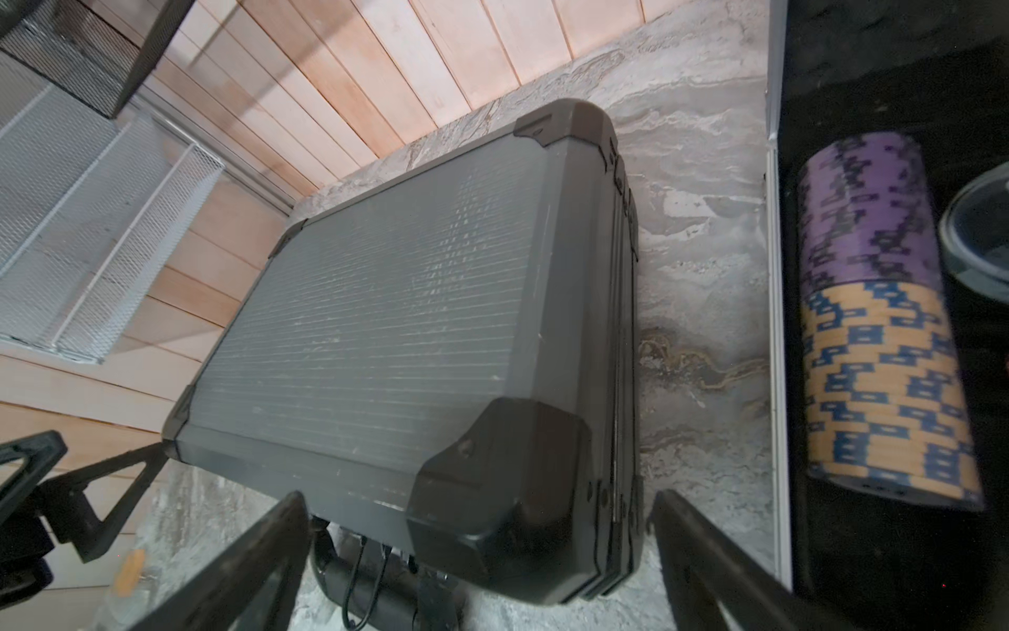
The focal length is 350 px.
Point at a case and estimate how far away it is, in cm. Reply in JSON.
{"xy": [382, 327], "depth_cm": 18.3}
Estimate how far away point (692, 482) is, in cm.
17.5
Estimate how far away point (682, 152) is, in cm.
25.6
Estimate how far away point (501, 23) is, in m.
0.40
